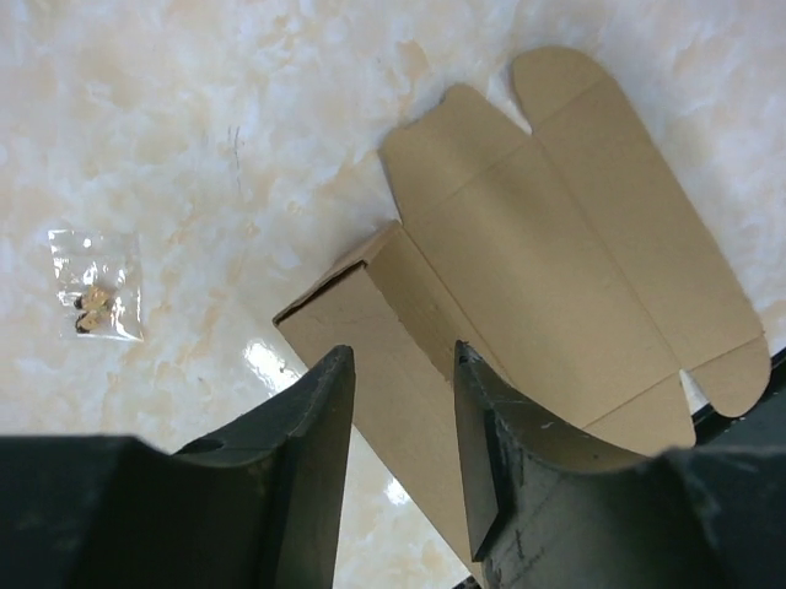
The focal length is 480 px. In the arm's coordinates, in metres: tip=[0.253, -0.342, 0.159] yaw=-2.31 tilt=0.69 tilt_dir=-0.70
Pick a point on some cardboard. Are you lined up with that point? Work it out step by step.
Cardboard: at (553, 248)
Spot straight below the gripper: (407, 322)
Gap right in the image ≈ 0.084 m
Gap up in the image ≈ 0.022 m
Image right, in the arm's axes = (cos(yaw), sin(yaw)) = (cos(-2.31), sin(-2.31)) = (-0.674, -0.739)
Image up, in the arm's axes = (-sin(yaw), cos(yaw)) = (0.739, -0.674)
Move = gap right × image right + gap up × image up = 0.084 × (-0.674, -0.739) + 0.022 × (0.739, -0.674) = (-0.040, -0.077) m
Target = tip + move = (0.253, -0.342) + (-0.040, -0.077) = (0.213, -0.419) m
Length of the move = √((-0.040)² + (-0.077)²) = 0.087 m
Lined up (within 0.02 m)? 0.087 ≥ 0.02, so no
